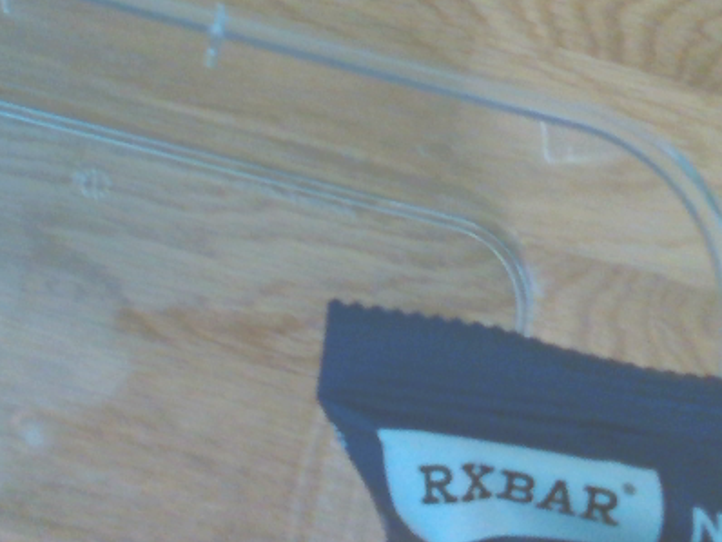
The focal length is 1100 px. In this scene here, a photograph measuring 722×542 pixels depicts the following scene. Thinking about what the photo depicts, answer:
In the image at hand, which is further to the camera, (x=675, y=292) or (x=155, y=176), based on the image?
(x=675, y=292)

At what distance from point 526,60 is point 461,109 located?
2.3 centimetres

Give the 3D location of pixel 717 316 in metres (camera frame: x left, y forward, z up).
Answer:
(-0.095, 0.305, -0.012)

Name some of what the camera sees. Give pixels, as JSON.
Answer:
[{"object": "bar", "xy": [566, 497]}]

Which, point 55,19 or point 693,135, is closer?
point 55,19

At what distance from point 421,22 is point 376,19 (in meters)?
0.012

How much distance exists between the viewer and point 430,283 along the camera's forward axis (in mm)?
290

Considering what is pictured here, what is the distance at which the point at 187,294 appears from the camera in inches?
10.90

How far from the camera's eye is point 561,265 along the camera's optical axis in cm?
29.7

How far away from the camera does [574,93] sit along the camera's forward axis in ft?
0.980

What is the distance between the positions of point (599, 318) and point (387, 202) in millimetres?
64

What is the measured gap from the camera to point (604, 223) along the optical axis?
11.79 inches

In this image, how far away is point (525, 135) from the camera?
0.295 metres

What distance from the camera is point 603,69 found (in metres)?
0.300

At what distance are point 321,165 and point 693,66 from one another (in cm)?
10.6

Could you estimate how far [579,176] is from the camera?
29.8cm

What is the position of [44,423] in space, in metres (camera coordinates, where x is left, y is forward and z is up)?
(0.078, 0.269, -0.038)

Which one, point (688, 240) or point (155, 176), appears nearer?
point (155, 176)
